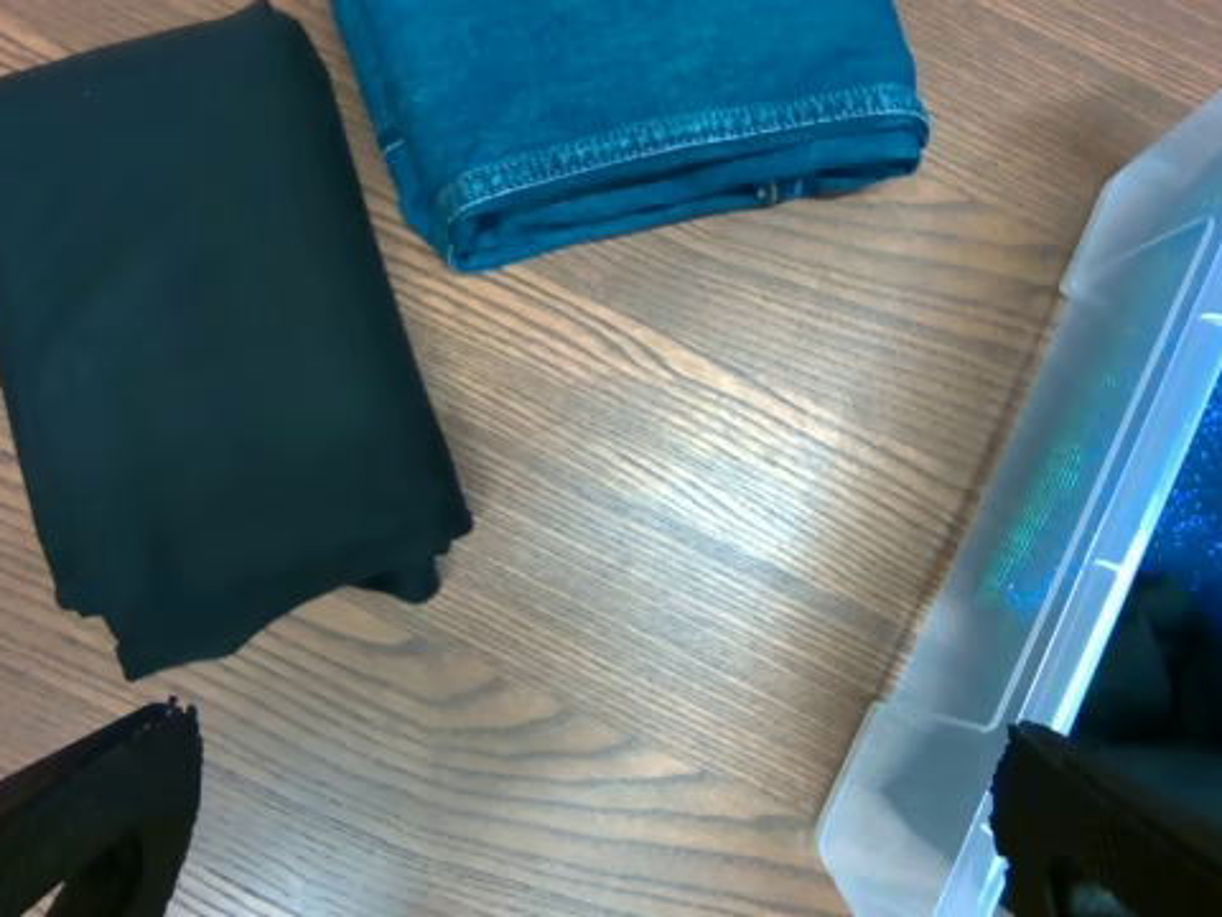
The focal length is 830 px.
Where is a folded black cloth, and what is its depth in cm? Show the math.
Position in the image: (197, 383)
Endpoints: (4, 395), (390, 288)
Size in the image = sqrt((390 - 4)^2 + (395 - 288)^2) = 401 px
Physical size ≈ 14.8 cm
Depth = focal length * physical size / size in the image = 830 * 14.8 / 401 = 30.6 cm
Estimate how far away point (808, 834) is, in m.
0.348
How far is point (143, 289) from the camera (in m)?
0.304
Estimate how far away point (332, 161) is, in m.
0.326
